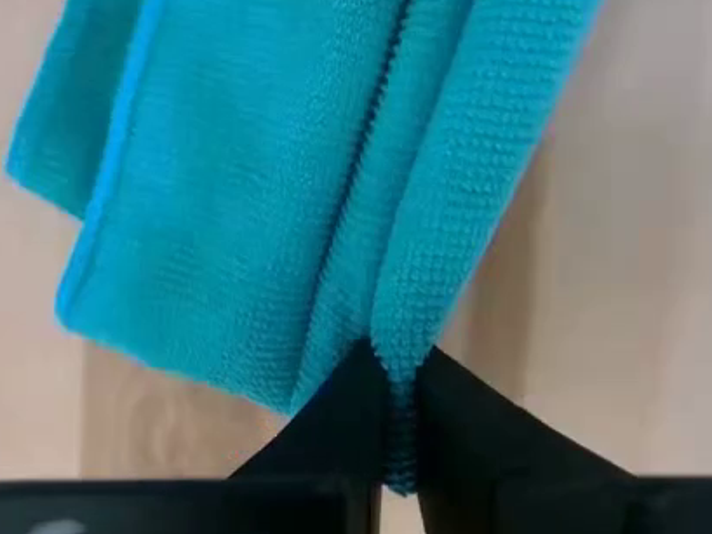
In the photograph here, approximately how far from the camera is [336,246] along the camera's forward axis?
0.10 m

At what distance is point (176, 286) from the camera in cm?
11.0

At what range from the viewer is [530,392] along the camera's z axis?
0.12m

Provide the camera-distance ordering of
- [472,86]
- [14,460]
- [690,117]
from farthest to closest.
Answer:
1. [14,460]
2. [690,117]
3. [472,86]

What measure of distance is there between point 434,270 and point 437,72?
0.112 ft

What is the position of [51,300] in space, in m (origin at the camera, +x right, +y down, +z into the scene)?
(-0.073, 0.008, 0.132)

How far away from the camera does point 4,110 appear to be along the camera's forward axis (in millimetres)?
125

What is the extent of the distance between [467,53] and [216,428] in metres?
0.10

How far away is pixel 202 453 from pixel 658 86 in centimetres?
12.8

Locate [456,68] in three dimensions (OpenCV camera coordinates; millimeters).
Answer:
(16, -32, 91)

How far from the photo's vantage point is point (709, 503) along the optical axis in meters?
0.04

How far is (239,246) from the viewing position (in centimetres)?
10.7

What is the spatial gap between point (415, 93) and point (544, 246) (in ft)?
0.14

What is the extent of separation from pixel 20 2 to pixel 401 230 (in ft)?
0.33

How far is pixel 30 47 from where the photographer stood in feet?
0.40

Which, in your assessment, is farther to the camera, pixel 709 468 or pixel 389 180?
pixel 709 468

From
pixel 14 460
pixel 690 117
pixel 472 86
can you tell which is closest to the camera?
pixel 472 86

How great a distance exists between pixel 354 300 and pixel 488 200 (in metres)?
0.03

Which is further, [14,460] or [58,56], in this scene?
[14,460]

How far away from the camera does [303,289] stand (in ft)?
0.35

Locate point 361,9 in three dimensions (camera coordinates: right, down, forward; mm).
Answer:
(1, -46, 100)

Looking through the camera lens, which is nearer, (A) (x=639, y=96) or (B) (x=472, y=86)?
(B) (x=472, y=86)

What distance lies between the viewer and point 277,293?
0.348 ft
